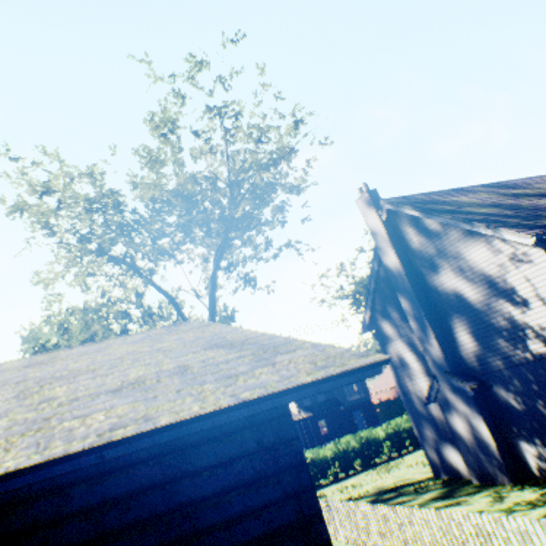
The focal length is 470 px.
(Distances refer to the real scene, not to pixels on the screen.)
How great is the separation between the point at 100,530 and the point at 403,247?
18.3 meters

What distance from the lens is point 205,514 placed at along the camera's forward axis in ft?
16.0

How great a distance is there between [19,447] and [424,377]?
2005 centimetres

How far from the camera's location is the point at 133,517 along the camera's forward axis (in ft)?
15.2

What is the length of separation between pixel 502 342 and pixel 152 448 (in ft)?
51.4

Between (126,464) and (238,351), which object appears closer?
(126,464)

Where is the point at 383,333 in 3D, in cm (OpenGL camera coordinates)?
(520, -276, -2362)

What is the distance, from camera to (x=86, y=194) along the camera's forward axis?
23359 millimetres

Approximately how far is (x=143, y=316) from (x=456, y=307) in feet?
50.8

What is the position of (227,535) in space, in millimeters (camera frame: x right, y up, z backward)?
(-475, -2504, -4874)

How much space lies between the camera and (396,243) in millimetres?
20905

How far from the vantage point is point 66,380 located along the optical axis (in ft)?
20.4

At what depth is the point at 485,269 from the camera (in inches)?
688

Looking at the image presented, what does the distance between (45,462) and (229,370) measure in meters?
2.16

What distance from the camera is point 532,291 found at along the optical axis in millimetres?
16066

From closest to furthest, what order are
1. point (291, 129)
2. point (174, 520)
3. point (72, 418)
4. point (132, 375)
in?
point (72, 418) < point (174, 520) < point (132, 375) < point (291, 129)

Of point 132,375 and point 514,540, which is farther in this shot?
point 514,540

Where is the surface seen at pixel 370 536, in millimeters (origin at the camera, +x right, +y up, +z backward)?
(2811, -7762, -15449)

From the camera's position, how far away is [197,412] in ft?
12.8

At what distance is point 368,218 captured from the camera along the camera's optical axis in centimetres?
2174

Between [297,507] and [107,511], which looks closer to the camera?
[107,511]

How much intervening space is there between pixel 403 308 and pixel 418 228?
3.53m

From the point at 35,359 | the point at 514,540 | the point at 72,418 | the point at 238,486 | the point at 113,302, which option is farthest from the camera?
the point at 113,302
